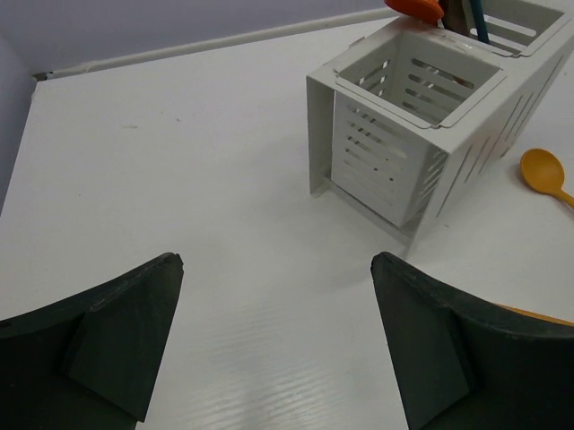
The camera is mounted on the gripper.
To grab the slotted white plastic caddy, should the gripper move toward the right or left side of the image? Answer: right
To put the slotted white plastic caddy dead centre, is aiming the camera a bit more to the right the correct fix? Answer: yes
